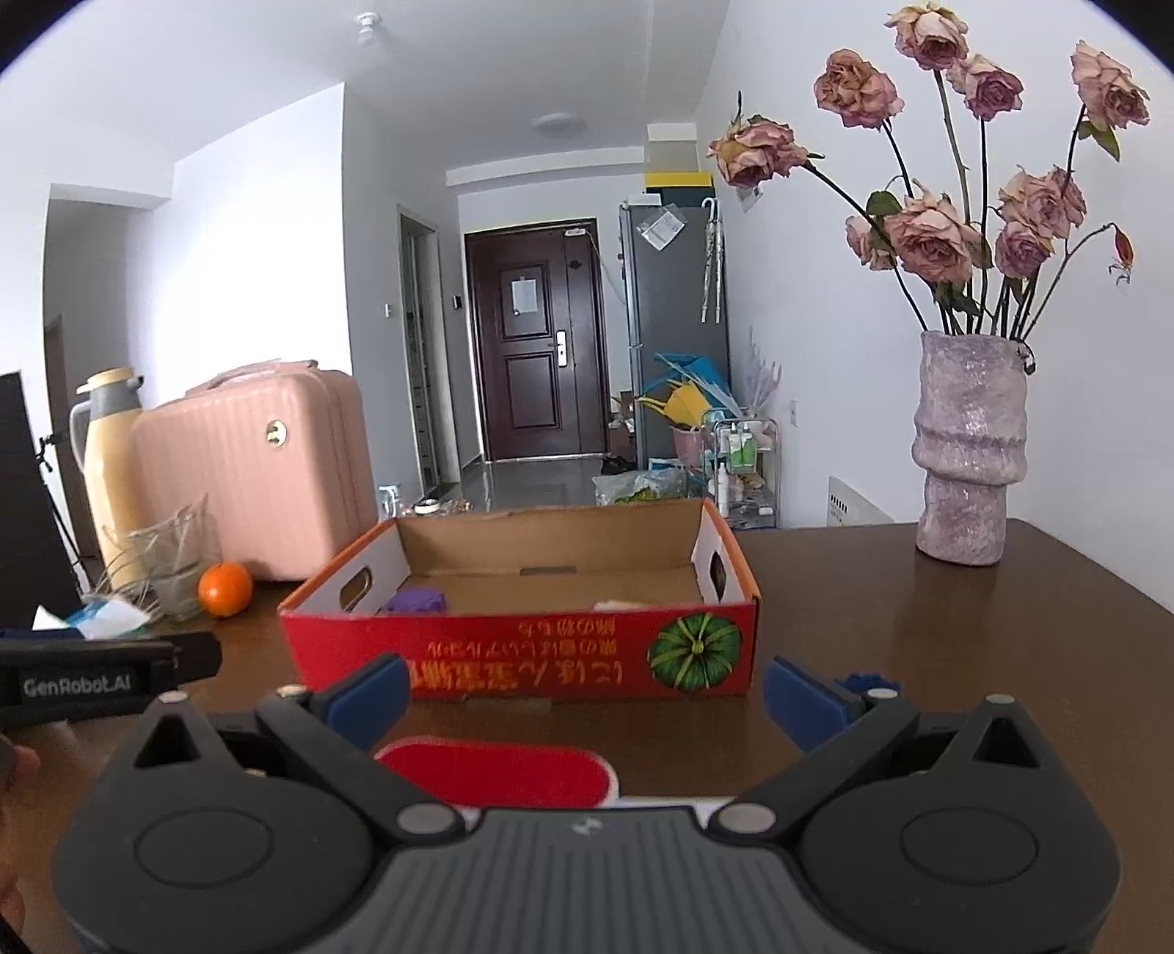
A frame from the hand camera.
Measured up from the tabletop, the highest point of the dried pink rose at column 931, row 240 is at 13.1 inches.
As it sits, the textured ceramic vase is 8.9 inches tall.
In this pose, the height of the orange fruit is 1.9 inches.
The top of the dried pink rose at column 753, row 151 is 15.5 inches above the tabletop.
